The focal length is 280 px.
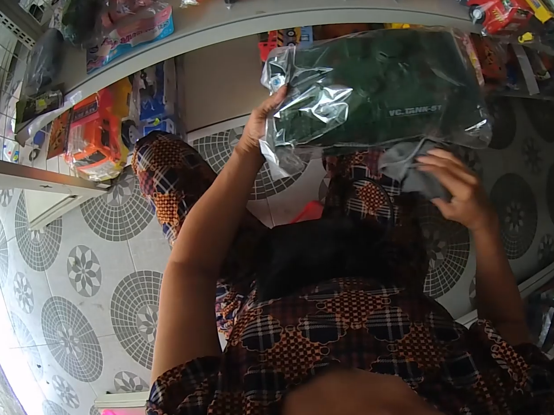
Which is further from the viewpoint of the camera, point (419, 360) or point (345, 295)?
point (345, 295)

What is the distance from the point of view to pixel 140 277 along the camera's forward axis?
2.633ft

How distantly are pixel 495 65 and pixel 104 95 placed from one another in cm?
104.3

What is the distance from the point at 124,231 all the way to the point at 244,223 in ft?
1.864

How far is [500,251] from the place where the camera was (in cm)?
28.8

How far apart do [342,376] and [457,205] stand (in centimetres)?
26.4

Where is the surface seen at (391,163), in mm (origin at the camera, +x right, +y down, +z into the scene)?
(165, -68, 374)

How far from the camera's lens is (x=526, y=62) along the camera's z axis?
0.522 meters

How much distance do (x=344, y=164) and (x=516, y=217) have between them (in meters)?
0.965

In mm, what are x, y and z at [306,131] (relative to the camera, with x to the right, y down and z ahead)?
(37, -102, 353)

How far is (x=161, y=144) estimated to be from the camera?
401 millimetres

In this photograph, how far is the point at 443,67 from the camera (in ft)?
0.868

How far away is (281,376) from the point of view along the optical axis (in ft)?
0.672

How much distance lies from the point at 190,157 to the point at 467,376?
1.503ft

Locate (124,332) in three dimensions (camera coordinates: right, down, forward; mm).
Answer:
(-562, 415, 785)

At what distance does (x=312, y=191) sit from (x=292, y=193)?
0.063 m

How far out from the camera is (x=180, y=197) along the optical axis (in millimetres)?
396

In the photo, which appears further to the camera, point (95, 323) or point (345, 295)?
point (95, 323)

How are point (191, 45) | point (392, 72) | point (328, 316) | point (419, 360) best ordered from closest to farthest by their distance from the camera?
1. point (419, 360)
2. point (328, 316)
3. point (392, 72)
4. point (191, 45)

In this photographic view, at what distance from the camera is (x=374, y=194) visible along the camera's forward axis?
414mm

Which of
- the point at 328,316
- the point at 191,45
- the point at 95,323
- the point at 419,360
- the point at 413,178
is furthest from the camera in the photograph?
the point at 95,323

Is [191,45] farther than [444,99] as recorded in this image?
Yes

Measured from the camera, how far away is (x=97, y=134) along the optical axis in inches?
20.34
